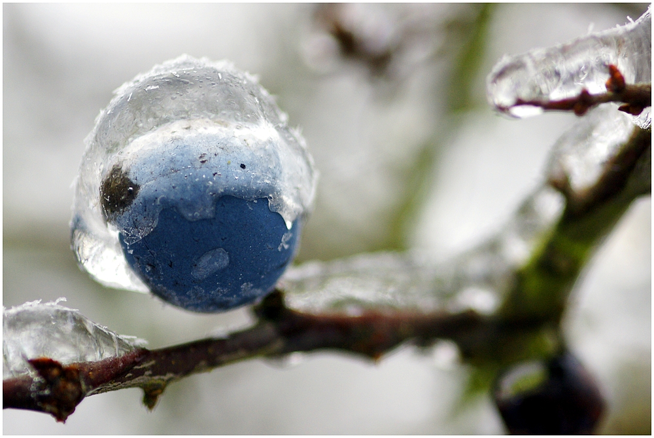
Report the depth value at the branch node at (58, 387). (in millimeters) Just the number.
49

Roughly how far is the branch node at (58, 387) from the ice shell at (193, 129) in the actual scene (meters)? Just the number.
0.019

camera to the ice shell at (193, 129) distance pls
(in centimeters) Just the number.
5.5

